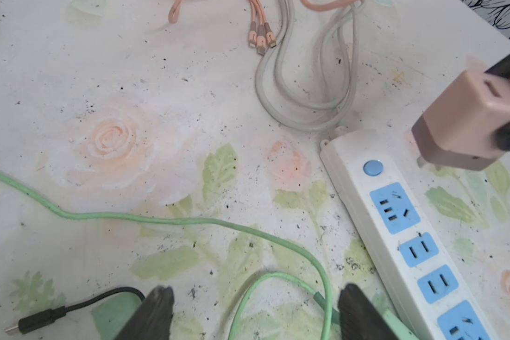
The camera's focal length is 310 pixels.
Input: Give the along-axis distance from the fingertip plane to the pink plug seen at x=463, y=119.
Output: 7.7 cm
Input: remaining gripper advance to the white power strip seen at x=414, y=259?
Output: 10.6 cm
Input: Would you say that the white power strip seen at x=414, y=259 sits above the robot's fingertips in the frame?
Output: yes
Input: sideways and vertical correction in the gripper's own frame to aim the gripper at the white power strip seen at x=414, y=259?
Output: right by 12.2 cm, then down by 10.2 cm
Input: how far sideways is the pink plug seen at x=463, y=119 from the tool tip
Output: right by 10.4 cm
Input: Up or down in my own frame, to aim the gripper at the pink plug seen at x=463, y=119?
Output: up
